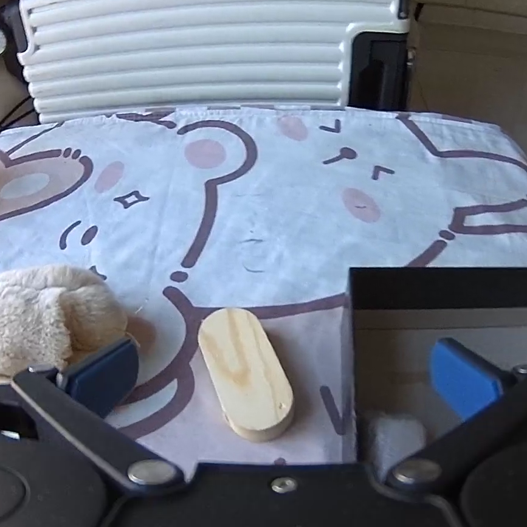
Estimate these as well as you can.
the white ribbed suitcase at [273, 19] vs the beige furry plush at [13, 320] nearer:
beige furry plush
